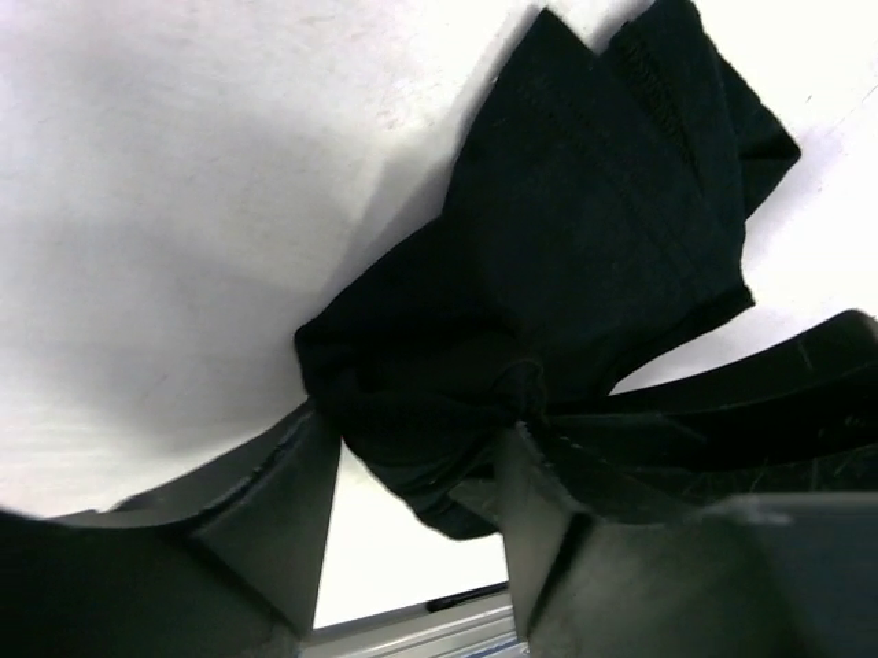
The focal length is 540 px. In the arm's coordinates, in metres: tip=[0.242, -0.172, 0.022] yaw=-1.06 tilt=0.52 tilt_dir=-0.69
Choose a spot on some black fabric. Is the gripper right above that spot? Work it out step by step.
Black fabric: pixel (580, 252)
Where the gripper would land: (418, 397)
Error right in the image ≈ 0.050 m
Error up in the image ≈ 0.032 m
Image right, in the arm's axes = (cos(yaw), sin(yaw)) = (cos(-1.06), sin(-1.06)) = (0.489, -0.872)
Image up, in the arm's axes = (-sin(yaw), cos(yaw)) = (0.872, 0.489)
Move = error right × image right + error up × image up = 0.050 × (0.489, -0.872) + 0.032 × (0.872, 0.489) = (0.052, -0.028) m
New position = tip + move = (0.242, -0.172) + (0.052, -0.028) = (0.294, -0.200) m
Length of the move = √(0.052² + (-0.028)²) = 0.059 m
Lined up (within 0.02 m)? 0.059 ≥ 0.02, so no
